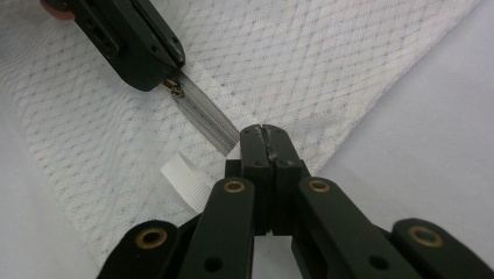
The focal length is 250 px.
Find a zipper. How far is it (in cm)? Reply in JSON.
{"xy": [214, 126], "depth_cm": 12.3}
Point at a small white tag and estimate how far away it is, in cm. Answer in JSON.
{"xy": [192, 183], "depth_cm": 9.1}
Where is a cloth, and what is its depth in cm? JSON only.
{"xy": [295, 62], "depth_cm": 13.2}
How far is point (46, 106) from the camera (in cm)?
14.2
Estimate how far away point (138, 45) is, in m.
0.111
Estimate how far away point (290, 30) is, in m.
0.140
